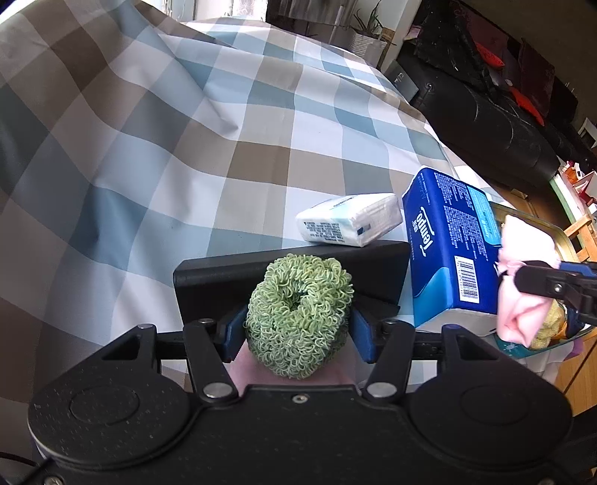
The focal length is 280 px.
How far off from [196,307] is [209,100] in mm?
273

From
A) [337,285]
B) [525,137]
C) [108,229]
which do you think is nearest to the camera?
[337,285]

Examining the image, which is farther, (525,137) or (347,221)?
(525,137)

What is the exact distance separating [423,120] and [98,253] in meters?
0.53

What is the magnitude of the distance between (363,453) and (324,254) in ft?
0.48

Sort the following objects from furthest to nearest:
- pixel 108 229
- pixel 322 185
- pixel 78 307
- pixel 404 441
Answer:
1. pixel 322 185
2. pixel 108 229
3. pixel 78 307
4. pixel 404 441

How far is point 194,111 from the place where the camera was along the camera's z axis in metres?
0.27

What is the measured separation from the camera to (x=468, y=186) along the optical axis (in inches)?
10.34

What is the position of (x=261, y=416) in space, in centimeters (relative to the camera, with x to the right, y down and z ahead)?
(-0.9, 3.8, 5.2)

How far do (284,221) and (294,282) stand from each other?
13.4 centimetres

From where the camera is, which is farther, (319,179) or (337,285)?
(319,179)

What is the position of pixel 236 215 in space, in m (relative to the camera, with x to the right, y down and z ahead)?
(-0.058, -0.025, 0.247)

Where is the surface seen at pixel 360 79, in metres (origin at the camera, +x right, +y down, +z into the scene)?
(0.121, -0.333, 0.489)

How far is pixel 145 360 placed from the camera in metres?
0.07

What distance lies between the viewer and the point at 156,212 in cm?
21.7

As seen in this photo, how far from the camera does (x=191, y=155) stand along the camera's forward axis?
260 mm

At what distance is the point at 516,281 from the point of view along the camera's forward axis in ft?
0.48

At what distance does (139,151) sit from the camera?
0.22 metres

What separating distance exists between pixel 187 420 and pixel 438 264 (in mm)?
210

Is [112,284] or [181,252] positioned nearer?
[112,284]

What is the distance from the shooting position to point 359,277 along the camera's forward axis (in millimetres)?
187

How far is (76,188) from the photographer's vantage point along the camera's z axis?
16.7cm

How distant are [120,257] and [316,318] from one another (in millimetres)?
165
